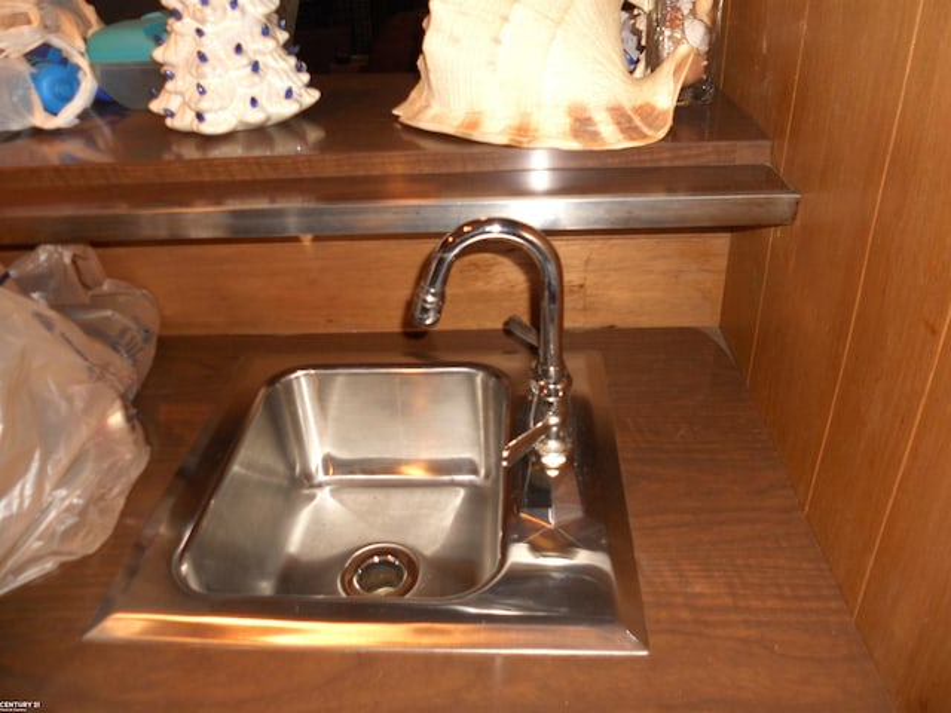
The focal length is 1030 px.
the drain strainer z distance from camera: 108 centimetres
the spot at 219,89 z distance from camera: 98 centimetres
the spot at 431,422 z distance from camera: 117 centimetres
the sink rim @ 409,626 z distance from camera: 87 centimetres
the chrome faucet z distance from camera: 98 centimetres
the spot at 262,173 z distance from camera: 98 centimetres
